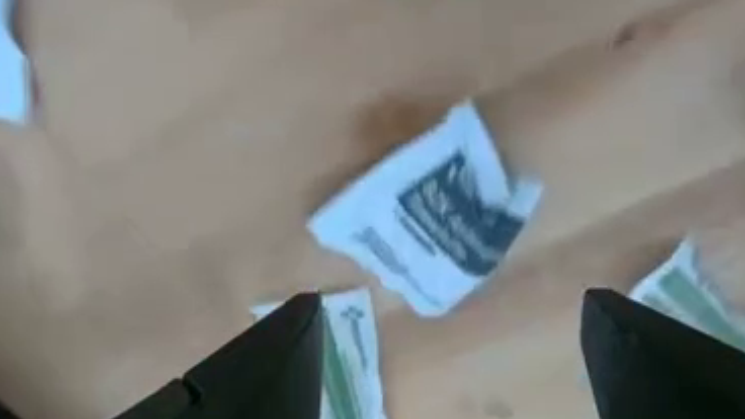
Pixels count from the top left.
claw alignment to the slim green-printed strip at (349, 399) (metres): 0.023 left; 0.073 down
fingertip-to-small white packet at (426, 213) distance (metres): 0.049
